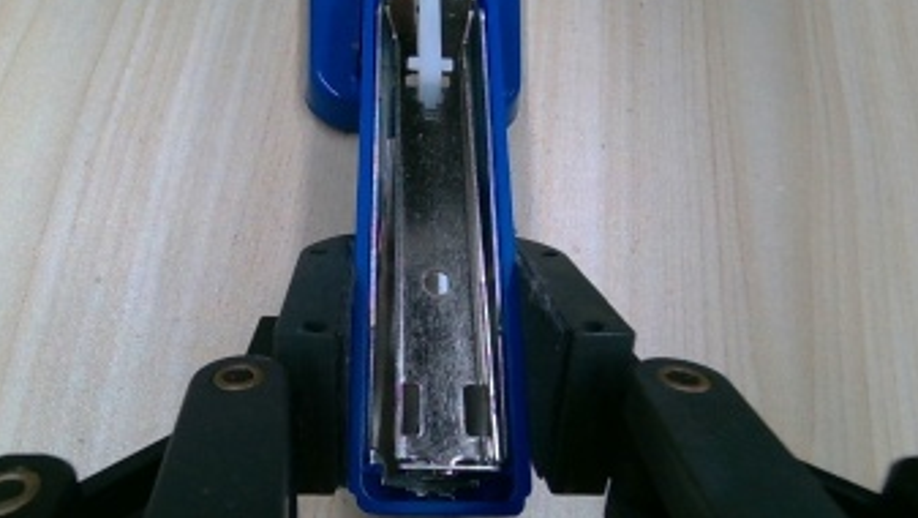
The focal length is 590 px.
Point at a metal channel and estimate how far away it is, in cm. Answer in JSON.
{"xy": [434, 415], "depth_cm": 8.3}
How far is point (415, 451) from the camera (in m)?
0.081
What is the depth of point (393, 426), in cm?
8.2
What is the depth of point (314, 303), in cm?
8.0
